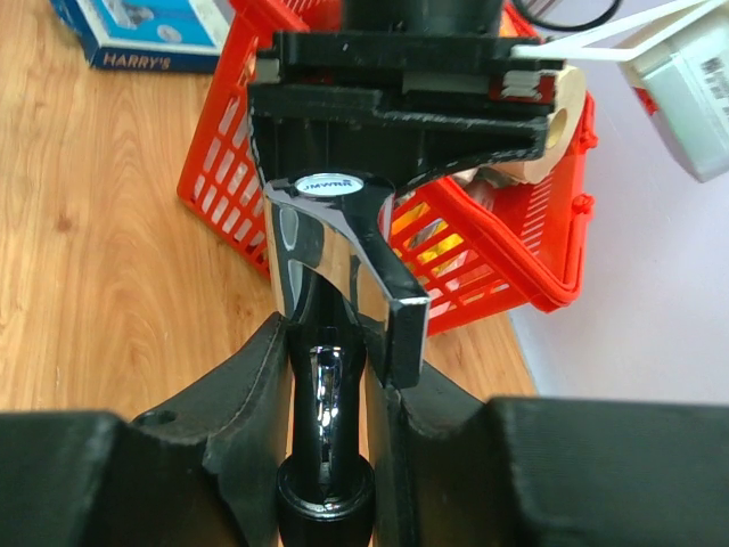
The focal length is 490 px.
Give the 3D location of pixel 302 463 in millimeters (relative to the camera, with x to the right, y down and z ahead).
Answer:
(-13, 41, 104)

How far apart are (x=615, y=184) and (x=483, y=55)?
61.9 cm

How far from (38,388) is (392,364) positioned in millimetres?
344

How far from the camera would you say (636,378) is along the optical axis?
0.630 m

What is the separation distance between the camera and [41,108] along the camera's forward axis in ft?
1.400

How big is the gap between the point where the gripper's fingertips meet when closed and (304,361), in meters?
0.037

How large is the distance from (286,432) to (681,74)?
146 mm

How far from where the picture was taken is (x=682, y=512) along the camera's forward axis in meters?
0.032

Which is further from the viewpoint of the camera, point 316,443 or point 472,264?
point 472,264

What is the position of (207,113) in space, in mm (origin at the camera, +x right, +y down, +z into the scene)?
(-126, -128, 381)

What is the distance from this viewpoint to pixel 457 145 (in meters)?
0.156

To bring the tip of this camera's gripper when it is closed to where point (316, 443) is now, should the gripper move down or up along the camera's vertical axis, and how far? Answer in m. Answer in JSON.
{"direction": "down", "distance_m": 0.019}

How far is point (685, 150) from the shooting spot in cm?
14.7

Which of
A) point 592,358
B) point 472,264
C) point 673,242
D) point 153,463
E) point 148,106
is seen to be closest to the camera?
point 153,463

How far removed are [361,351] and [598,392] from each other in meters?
0.639

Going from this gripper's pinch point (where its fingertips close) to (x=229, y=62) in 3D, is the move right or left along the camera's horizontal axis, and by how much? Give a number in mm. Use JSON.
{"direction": "left", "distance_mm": 79}

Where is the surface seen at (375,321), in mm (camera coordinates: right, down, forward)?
(2, 8, 81)

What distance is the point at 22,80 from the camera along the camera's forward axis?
16.83 inches

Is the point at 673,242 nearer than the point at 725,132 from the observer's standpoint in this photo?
No

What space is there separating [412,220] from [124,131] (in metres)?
0.314

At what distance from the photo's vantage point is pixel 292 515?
0.328 ft

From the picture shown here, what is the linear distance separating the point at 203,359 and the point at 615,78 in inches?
25.88

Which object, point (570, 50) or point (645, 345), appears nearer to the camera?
point (570, 50)

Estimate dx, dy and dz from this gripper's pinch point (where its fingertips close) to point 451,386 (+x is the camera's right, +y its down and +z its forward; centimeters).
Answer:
(3.4, 0.4, -5.5)

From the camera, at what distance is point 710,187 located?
1.958 ft

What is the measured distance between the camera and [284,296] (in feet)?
0.367

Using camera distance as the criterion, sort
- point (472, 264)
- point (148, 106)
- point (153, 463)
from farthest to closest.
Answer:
1. point (148, 106)
2. point (472, 264)
3. point (153, 463)
